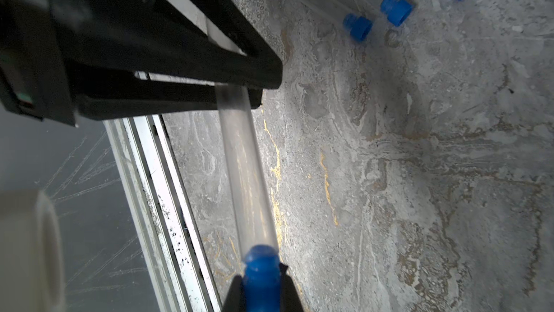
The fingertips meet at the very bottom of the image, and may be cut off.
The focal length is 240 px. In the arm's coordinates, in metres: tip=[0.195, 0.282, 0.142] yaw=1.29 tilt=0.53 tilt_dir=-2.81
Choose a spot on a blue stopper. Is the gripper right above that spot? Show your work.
Blue stopper: pixel (262, 292)
Spot straight below the gripper: (270, 292)
Error right in the picture ≈ 0.001 m
Error up in the picture ≈ 0.007 m
Picture right, in the arm's axes = (cos(yaw), sin(yaw)) = (cos(1.29), sin(1.29)) = (0.277, 0.961)
Picture up, in the arm's axes = (-sin(yaw), cos(yaw)) = (-0.961, 0.277)
Move = error right · picture right + error up · picture up = 0.001 · (0.277, 0.961) + 0.007 · (-0.961, 0.277) = (-0.006, 0.003) m
Goal = tip + move = (0.195, 0.282) + (-0.006, 0.003) = (0.189, 0.285) m
Length of the move = √((-0.006)² + 0.003²) = 0.007 m
Lined up (within 0.02 m)? 0.007 < 0.02, so yes
